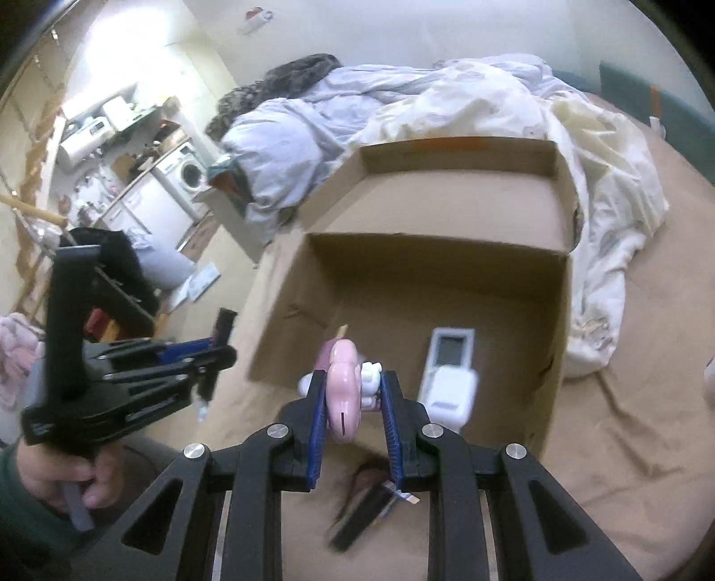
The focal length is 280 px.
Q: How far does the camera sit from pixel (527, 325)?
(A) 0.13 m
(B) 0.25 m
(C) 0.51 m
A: (B)
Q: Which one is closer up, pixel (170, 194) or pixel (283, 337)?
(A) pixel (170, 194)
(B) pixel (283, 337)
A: (B)
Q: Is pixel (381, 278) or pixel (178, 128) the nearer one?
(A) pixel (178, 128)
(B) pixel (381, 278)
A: (B)
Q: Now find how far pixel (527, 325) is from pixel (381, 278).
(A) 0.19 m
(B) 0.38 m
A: (A)
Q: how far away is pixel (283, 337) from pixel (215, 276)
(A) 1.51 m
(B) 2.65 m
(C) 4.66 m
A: (A)
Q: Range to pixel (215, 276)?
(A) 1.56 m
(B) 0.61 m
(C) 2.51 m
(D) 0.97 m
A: (A)
